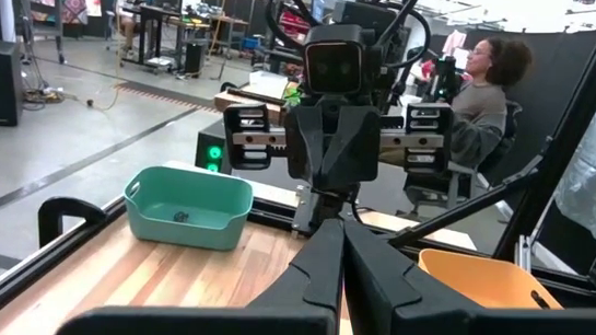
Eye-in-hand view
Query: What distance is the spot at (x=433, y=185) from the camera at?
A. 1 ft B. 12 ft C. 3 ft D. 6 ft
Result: D
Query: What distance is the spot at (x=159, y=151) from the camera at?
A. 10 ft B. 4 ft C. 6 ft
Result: A
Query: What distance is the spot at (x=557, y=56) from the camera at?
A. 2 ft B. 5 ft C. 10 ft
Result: C
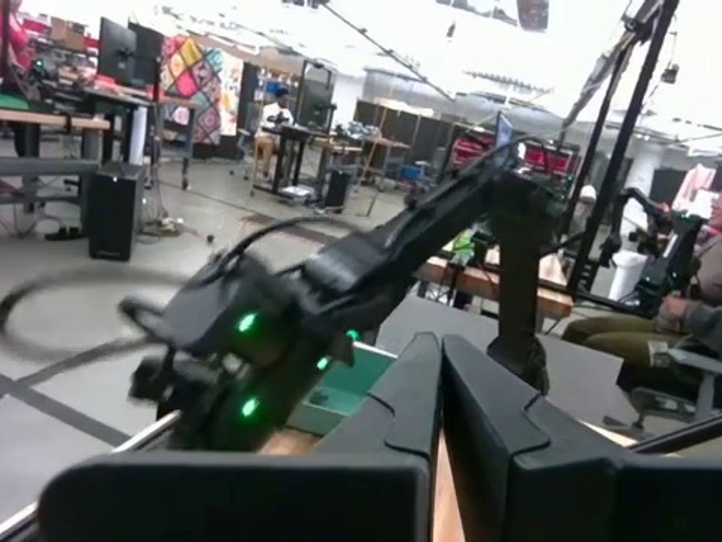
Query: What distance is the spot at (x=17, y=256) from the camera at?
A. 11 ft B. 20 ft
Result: A
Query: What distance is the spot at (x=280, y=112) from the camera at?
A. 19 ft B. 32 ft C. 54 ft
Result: A
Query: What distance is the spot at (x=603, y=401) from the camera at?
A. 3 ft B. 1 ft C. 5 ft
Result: C
